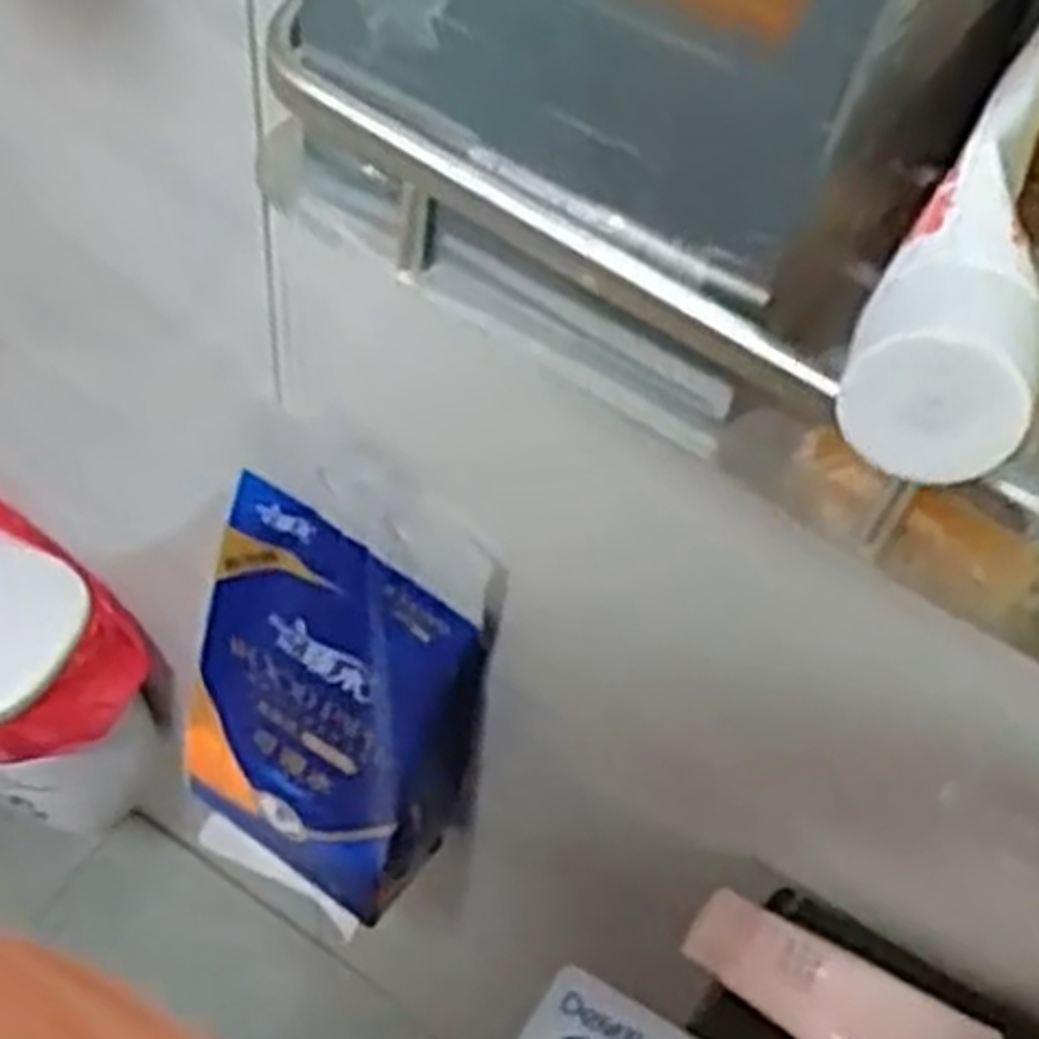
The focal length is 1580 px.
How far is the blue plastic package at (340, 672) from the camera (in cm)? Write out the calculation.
Edge pixels: (328, 482), (331, 912)
Actual size ≈ 25.4 cm
Size in pixels = √((331 - 328)² + (912 - 482)²) = 430 px
Depth = focal length · actual size / size in pixels = 1580 · 25.4 / 430 = 93.3 cm
